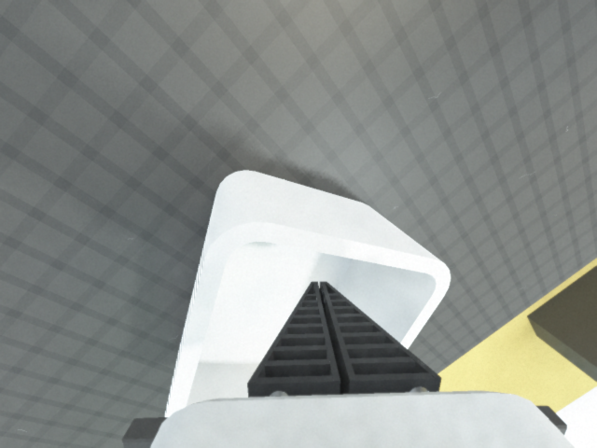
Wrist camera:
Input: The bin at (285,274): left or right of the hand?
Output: Should be left.
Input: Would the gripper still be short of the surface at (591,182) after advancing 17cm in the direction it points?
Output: No
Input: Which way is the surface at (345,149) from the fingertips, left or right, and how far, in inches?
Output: Roughly 0.8in right for the surface at (345,149).
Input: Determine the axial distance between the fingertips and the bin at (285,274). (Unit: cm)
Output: Around 4.9cm forward.
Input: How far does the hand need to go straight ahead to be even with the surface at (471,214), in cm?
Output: Something like 8.0cm.
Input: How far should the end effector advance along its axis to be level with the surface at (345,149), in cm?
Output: Still 4.5cm.
